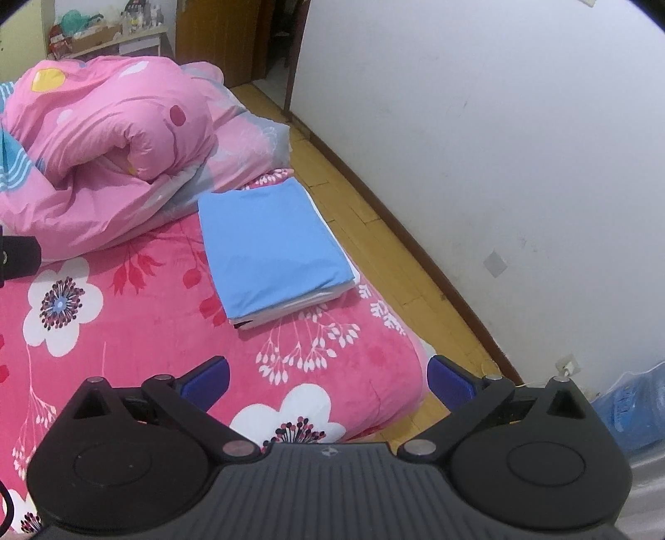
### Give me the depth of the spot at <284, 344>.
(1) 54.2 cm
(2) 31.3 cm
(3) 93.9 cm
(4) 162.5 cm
1

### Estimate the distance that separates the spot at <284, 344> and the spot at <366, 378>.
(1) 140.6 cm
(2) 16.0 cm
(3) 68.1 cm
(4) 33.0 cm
2

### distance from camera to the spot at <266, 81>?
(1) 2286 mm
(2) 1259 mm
1

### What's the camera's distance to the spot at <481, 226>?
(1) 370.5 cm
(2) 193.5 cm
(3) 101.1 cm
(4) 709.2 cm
3

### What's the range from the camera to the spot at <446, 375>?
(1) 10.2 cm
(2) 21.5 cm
1

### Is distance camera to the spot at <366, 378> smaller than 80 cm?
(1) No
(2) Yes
2

